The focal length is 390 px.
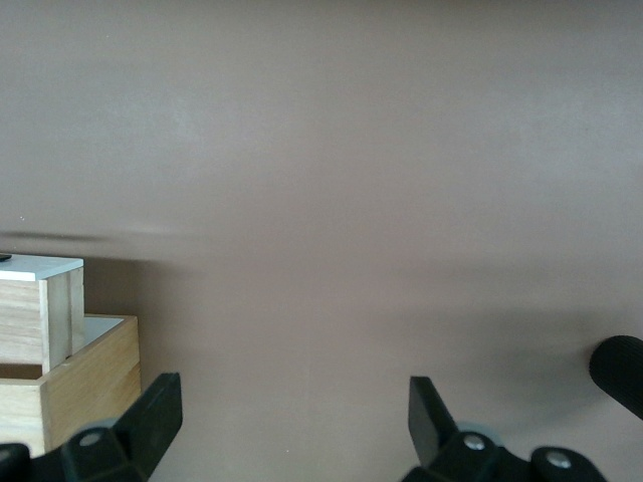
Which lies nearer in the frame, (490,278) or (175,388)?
(175,388)

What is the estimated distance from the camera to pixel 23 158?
0.56 metres

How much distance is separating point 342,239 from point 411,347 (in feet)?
0.66

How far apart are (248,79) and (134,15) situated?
17.6 centimetres

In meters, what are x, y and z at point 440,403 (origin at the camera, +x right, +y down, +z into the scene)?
(0.037, 0.052, 0.124)

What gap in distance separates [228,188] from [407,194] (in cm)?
25.7

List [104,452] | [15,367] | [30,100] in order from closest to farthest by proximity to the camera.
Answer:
[104,452] < [15,367] < [30,100]

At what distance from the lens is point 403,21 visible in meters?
0.52

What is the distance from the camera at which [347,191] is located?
1.830 ft

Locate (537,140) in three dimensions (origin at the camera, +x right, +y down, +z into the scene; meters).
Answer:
(0.300, -0.144, 0.543)

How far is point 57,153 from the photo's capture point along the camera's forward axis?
0.55 meters

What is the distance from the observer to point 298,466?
24.84 inches

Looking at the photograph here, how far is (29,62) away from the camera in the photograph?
1.754ft

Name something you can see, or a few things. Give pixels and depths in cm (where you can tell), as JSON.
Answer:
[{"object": "box", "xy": [85, 373], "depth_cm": 47.2}, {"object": "drawer", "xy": [40, 312]}]

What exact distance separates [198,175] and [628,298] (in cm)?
66.4

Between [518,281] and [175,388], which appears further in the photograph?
[518,281]

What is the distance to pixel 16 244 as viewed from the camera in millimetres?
575

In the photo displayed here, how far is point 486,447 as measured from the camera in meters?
0.10
